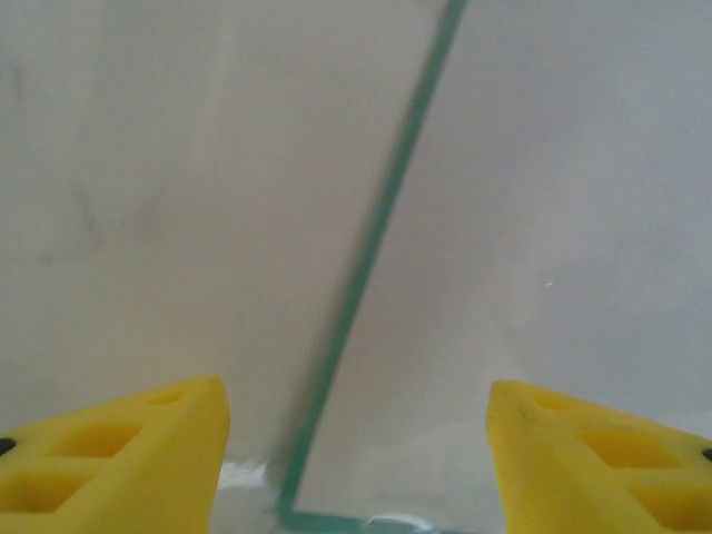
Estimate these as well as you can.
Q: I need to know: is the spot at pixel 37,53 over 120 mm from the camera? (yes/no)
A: No.
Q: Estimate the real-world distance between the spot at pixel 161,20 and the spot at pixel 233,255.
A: 53 mm.
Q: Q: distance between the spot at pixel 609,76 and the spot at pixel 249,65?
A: 111 mm.
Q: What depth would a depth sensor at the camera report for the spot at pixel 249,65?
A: 99 mm.
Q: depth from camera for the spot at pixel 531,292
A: 133 mm.
